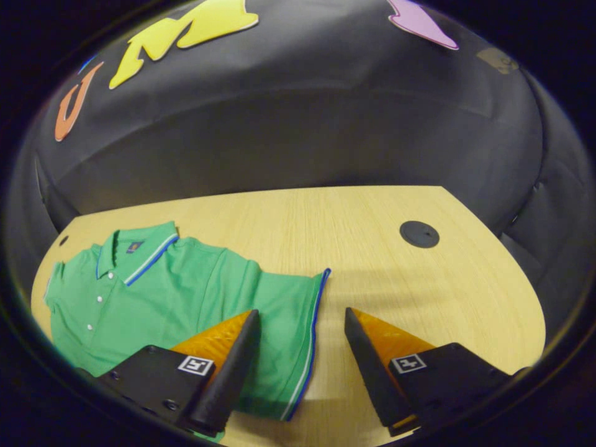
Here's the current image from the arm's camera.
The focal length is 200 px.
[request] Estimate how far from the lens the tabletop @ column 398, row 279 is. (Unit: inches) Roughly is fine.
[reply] 6
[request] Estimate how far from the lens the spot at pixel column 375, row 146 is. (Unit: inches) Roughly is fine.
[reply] 11
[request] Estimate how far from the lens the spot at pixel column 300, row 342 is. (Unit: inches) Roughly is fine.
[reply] 5
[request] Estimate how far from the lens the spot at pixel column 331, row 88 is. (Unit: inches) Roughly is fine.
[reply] 9
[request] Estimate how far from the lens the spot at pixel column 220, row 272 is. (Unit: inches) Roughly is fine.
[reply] 7
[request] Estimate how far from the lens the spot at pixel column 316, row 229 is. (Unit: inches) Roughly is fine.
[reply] 9
